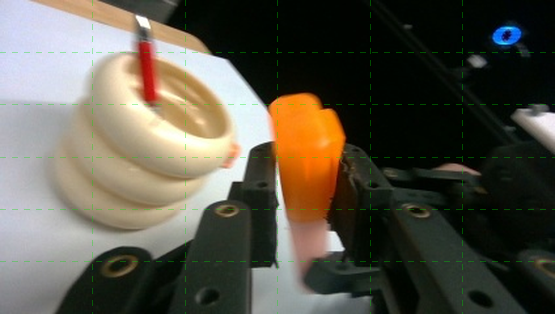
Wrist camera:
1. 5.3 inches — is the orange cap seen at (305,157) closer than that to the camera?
yep
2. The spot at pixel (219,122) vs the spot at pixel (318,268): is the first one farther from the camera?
yep
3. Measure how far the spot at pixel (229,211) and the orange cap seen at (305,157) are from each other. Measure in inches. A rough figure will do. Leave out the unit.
1
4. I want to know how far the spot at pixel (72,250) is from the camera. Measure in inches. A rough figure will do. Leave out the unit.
7
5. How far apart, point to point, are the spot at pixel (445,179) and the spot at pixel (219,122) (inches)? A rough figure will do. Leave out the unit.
6
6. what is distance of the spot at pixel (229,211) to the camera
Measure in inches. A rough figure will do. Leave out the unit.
3
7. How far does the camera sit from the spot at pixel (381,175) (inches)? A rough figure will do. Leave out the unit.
3
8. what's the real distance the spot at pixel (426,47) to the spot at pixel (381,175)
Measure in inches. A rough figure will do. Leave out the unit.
46
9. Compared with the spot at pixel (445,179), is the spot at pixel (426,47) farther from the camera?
yep
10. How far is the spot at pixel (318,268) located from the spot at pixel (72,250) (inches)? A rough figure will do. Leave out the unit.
6
